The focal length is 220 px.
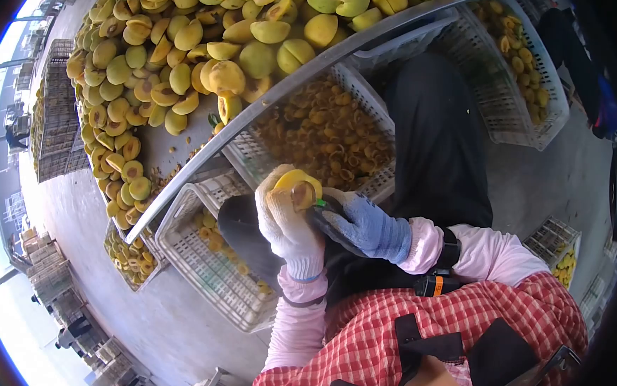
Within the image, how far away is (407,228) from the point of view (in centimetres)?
25.4

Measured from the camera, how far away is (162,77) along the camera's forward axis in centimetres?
32.6

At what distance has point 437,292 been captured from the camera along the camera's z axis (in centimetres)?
22.9

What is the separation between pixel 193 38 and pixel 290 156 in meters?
0.467

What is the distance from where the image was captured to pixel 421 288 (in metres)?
0.240

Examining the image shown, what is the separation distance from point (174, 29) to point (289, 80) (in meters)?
0.254

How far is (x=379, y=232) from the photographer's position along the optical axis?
240 millimetres

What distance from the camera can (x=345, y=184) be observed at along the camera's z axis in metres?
0.671

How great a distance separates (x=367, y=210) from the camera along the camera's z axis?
242mm

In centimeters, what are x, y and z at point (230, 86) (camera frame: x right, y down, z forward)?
(-11.2, -15.6, 27.7)

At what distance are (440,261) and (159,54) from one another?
57.0cm

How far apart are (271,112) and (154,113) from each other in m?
0.446

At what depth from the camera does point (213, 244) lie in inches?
33.01

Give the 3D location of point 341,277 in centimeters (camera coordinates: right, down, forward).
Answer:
(6.6, 16.3, 39.7)

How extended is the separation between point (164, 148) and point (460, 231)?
577 mm

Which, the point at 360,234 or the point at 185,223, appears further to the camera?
the point at 185,223

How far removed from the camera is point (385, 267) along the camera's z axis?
0.302 metres

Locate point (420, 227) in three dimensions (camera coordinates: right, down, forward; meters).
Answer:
(0.148, 0.045, 0.257)

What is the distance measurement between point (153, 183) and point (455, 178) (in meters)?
0.589

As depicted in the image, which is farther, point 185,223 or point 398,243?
point 185,223
